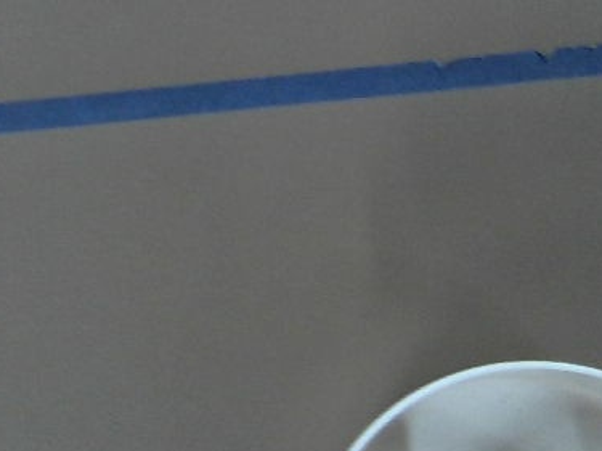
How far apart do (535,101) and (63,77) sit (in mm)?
148

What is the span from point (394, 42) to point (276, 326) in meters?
0.095

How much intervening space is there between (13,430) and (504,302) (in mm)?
156

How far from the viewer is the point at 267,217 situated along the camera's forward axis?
23.2 cm

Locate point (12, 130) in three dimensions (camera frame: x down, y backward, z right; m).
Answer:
(-0.030, -0.233, -0.092)

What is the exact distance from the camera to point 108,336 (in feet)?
0.765

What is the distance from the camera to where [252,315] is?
23.2 cm

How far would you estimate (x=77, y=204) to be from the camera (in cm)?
23.3

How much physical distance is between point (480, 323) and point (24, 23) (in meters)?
0.171

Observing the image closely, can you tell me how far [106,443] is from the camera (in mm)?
233

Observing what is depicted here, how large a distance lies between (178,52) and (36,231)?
73 millimetres

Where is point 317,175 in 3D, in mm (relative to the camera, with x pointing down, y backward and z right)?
(-15, -232, 5)

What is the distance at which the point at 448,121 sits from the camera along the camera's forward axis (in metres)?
0.231

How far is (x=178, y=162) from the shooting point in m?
0.232

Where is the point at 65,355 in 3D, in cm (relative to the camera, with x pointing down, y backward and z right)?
(4.1, -23.3, -7.4)

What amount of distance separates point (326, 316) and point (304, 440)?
0.038 metres

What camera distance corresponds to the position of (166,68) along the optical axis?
0.232m

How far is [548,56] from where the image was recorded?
230 millimetres
